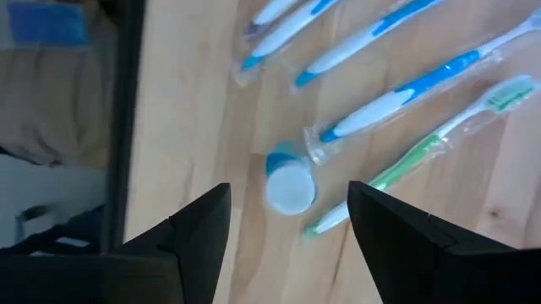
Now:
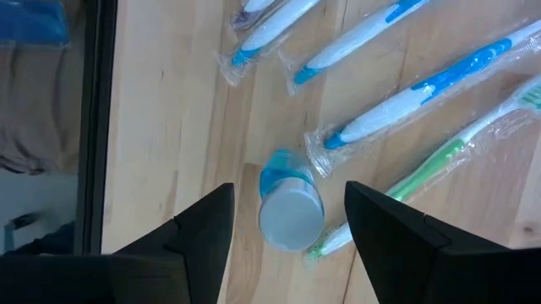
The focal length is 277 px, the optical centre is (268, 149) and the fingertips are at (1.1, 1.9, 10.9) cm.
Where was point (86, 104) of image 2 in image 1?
[114, 102]
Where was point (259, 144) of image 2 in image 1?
[265, 137]
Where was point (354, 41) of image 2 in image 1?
[346, 51]
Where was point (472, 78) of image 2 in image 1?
[446, 84]
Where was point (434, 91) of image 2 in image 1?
[413, 94]
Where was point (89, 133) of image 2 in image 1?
[115, 128]
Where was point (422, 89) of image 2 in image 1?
[403, 92]
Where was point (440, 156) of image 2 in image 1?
[418, 149]
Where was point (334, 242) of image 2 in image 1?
[327, 222]
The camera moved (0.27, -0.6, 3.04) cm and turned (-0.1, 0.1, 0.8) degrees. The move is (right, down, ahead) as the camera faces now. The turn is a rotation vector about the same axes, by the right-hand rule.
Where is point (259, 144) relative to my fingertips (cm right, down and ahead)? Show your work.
Match in image 1: (265, 137)
Lens distortion: small
With the camera's turn undone = (265, 137) rotated by (0.1, -0.1, -0.8) degrees = (264, 137)
Disparity in y = 137 - 144 = -7 px, too small to triangulate
Depth ≈ 19.2 cm
Right of the camera = (x - centre x) × depth / focal length = (259 - 268) × 19.2 / 277 = -0.6 cm
Down from the camera = (y - centre y) × depth / focal length = (144 - 149) × 19.2 / 277 = -0.3 cm
From the fingertips = (right, down, depth) - fingertips = (-0.6, -0.3, 19.2) - (1.1, 1.9, 10.9) = (-1.7, -2.2, 8.3) cm
Between the fingers? no
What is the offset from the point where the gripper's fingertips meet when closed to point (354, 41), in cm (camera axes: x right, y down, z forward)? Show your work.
Match in image 1: (346, 51)
Lens distortion: small
With the camera's turn undone = (346, 51) rotated by (0.1, -0.1, -0.8) degrees = (344, 49)
Disparity in x = 344 - 354 = -10 px
Pixels from centre = 344 - 268 = 76 px
Depth = (focal length × move right - pixels from centre × move ahead) / disparity = (277 × 0.27 - 76 × 3.04) / (-10) = (74.79 - 231.04) / (-10) = -156.25 / (-10) = 15.6 cm
Right of the camera = (x - centre x) × depth / focal length = (354 - 268) × 15.6 / 277 = 4.8 cm
Down from the camera = (y - centre y) × depth / focal length = (41 - 149) × 15.6 / 277 = -6.1 cm
From the fingertips = (right, down, depth) - fingertips = (4.8, -6.1, 15.6) - (1.1, 1.9, 10.9) = (3.7, -8.0, 4.7) cm
Between the fingers? no
